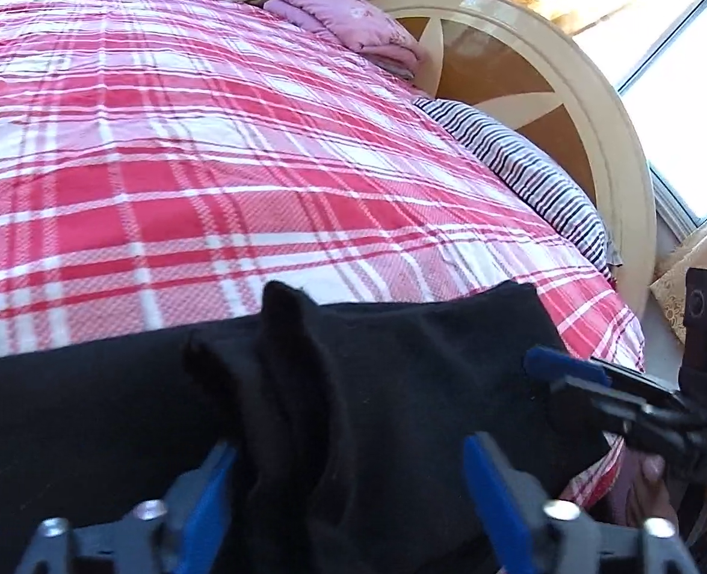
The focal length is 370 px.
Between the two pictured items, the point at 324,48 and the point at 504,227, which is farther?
the point at 324,48

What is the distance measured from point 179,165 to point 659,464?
34.0cm

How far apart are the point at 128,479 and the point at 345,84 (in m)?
0.69

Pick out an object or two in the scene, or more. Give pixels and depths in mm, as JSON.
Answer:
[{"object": "bed", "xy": [187, 171], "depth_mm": 198}, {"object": "black pants", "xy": [67, 448], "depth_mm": 74}, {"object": "raised ridge", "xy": [295, 387], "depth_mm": 109}]

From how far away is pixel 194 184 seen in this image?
194 millimetres

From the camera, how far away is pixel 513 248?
370 mm

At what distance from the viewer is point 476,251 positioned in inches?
11.99

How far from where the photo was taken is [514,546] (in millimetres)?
60

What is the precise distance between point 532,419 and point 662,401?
0.297ft

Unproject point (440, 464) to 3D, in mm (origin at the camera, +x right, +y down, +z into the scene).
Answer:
(37, 74, 139)

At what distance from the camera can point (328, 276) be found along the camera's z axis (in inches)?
8.00

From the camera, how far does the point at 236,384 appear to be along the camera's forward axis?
0.333ft

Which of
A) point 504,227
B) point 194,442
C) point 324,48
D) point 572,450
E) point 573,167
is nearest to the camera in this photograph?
point 194,442

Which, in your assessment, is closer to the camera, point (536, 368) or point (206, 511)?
point (206, 511)

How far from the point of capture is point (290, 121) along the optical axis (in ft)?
1.12

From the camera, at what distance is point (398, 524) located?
11.3 cm

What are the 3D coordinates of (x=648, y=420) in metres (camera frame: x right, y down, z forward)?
(0.124, 0.050, 0.110)

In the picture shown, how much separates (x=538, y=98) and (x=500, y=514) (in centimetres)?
127.8
